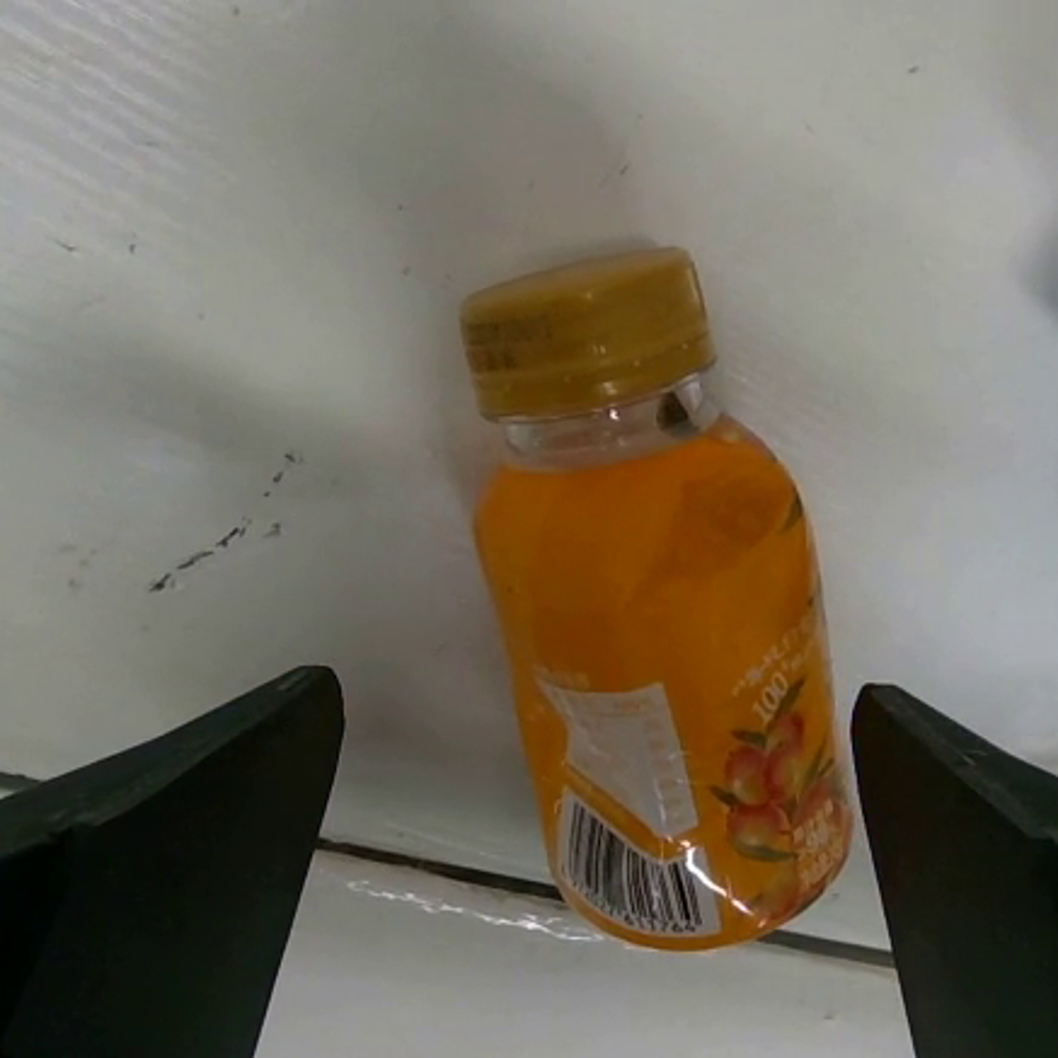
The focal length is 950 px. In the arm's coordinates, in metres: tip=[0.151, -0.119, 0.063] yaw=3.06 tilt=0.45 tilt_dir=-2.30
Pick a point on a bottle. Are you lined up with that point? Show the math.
Bottle: at (642, 533)
Where the gripper would land: (589, 692)
Error right in the image ≈ 0.010 m
Error up in the image ≈ 0.023 m
Image right, in the arm's axes = (cos(yaw), sin(yaw)) = (cos(3.06), sin(3.06)) = (-0.997, 0.082)
Image up, in the arm's axes = (-sin(yaw), cos(yaw)) = (-0.082, -0.997)
Move = error right × image right + error up × image up = 0.010 × (-0.997, 0.082) + 0.023 × (-0.082, -0.997) = (-0.012, -0.022) m
Goal = tip + move = (0.151, -0.119) + (-0.012, -0.022) = (0.139, -0.141) m
Distance to move = √((-0.012)² + (-0.022)²) = 0.025 m
Lined up (within 0.02 m)? 0.025 ≥ 0.02, so no
